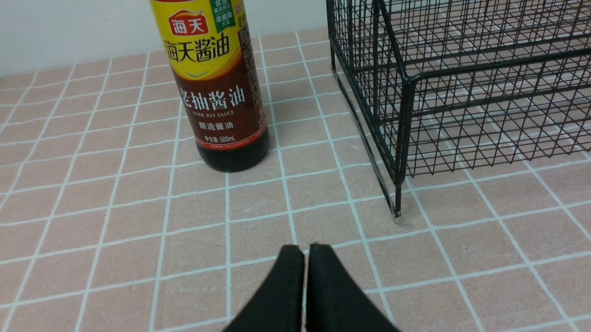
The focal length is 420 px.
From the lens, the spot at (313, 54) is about fifty-four centimetres away.
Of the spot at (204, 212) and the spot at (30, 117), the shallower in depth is the spot at (204, 212).
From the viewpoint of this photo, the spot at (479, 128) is thirty-nine centimetres away.
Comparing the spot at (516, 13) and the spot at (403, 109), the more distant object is the spot at (516, 13).
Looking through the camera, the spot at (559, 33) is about fifty-one centimetres away.
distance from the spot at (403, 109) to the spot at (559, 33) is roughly thirty-eight centimetres
